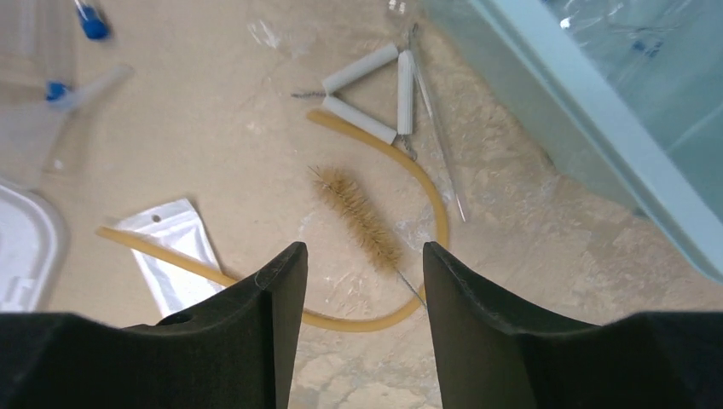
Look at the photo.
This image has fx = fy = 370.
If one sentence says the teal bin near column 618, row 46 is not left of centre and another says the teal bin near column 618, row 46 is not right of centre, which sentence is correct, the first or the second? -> the first
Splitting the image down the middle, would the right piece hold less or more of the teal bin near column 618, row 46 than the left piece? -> more
